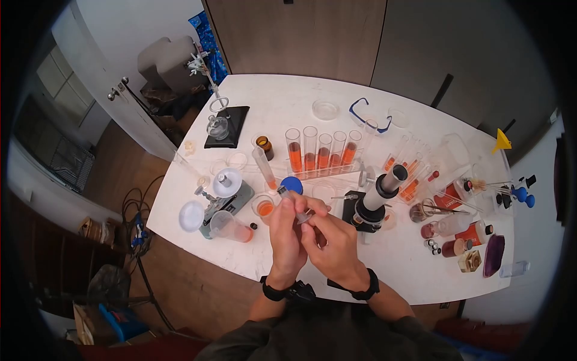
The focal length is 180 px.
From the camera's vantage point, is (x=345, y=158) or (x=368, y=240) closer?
(x=368, y=240)

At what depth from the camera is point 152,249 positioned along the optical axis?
3.737ft

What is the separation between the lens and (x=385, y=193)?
0.782ft

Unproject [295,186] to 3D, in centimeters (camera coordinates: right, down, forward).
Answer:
(1.5, 1.4, 40.3)

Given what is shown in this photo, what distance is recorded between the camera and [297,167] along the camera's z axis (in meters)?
0.473

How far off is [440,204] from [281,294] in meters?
0.508

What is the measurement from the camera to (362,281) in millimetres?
247

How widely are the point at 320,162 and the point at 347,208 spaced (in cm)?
14.7

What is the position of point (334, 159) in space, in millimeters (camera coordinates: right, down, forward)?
(123, -54, 474)

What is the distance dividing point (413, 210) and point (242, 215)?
0.479m

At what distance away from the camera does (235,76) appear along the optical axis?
76.9 cm

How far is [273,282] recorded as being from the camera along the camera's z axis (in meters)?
0.272

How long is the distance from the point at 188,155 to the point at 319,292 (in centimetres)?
59.9

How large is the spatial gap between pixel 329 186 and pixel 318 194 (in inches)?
1.59

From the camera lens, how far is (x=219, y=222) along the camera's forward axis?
0.460m

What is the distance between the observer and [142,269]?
89.3cm

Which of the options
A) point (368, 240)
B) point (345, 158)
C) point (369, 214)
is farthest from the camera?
point (345, 158)

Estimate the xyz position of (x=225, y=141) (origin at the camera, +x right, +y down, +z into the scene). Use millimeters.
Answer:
(-215, -131, 597)

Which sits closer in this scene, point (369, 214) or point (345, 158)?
point (369, 214)

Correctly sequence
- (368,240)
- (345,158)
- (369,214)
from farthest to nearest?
(345,158) > (368,240) > (369,214)

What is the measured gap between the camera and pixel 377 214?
299 millimetres

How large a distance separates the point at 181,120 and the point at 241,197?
3.370 feet
